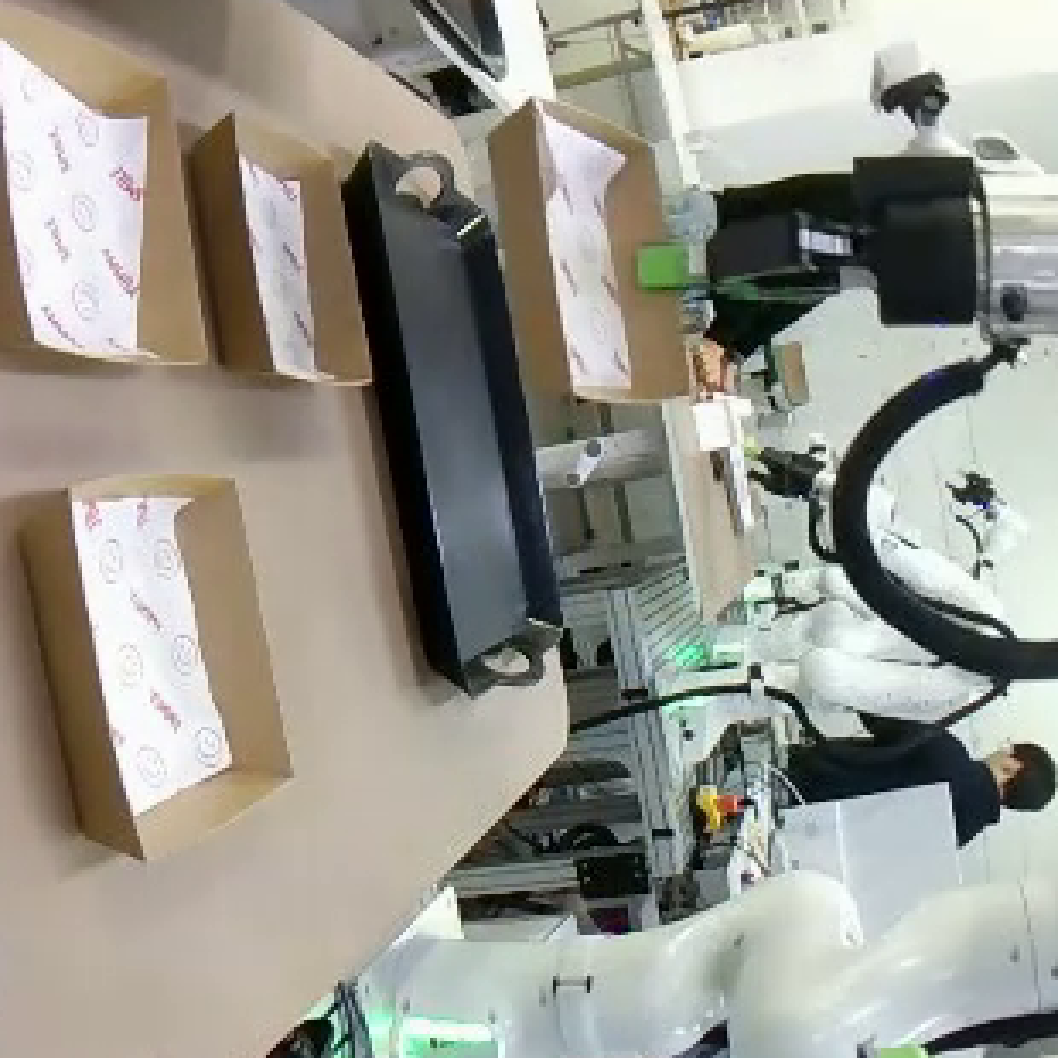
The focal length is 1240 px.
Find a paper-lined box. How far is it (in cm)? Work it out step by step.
Pixel: (138, 561)
Edges: (122, 479), (194, 837)
Apparent span = sqrt((194 - 122)**2 + (837 - 479)**2) = 365 px
Actual span ~ 15.5 cm
Distance from the camera = focal length * actual span / apparent span = 1240 * 15.5 / 365 = 52.7 cm
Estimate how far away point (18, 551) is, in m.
0.435
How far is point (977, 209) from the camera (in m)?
0.554
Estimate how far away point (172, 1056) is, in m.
0.481
